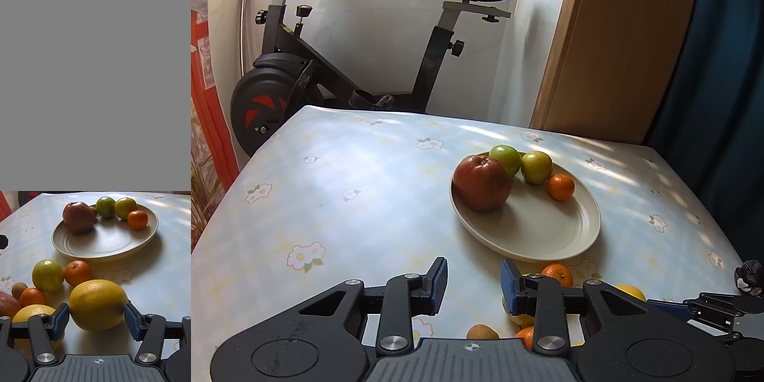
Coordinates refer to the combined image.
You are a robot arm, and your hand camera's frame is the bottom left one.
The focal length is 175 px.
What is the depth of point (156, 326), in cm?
8.5
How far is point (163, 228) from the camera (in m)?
0.326
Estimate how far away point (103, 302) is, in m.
0.133
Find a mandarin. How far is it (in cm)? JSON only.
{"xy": [137, 219], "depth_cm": 31.1}
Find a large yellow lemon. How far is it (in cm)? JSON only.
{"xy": [98, 303], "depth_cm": 13.3}
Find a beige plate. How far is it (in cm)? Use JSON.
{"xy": [105, 244], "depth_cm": 31.8}
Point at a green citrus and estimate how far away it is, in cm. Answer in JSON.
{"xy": [48, 276], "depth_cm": 23.2}
